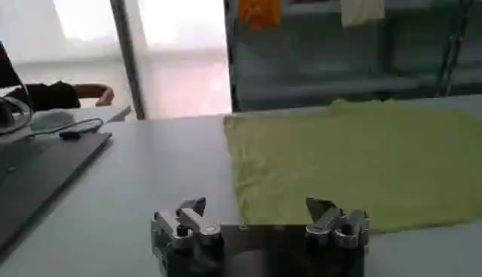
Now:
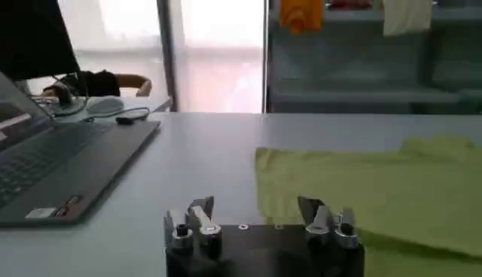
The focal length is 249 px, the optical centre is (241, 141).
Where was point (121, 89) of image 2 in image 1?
[81, 99]
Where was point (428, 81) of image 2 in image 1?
[389, 69]
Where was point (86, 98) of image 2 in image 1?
[30, 114]
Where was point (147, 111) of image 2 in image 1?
[100, 122]
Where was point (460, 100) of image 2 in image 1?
[419, 85]
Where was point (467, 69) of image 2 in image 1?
[422, 56]
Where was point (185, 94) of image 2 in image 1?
[152, 100]
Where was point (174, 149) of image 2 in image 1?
[125, 162]
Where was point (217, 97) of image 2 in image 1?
[185, 101]
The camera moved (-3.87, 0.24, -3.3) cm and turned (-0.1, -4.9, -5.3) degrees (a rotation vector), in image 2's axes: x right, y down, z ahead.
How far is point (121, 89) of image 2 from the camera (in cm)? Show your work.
Same point in image 1: (81, 99)
Lens distortion: small
Without the rotation = (81, 99) rotated by (0.1, 4.9, 5.3) degrees = (114, 88)
Parallax in x = 114 - 121 = -7 px, too small to triangulate
Depth ≈ 181.3 cm
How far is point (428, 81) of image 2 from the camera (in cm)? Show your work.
Same point in image 1: (389, 69)
Lens distortion: small
Without the rotation = (389, 69) rotated by (0.1, 4.9, 5.3) degrees = (426, 80)
Parallax in x = 426 - 428 = -2 px, too small to triangulate
Depth ≈ 144.1 cm
